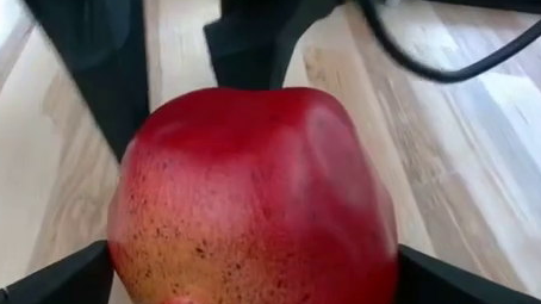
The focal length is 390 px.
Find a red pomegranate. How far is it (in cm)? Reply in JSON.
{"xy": [254, 231], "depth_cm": 7.8}
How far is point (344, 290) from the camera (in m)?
0.082
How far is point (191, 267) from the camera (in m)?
0.082
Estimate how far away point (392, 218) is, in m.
0.095
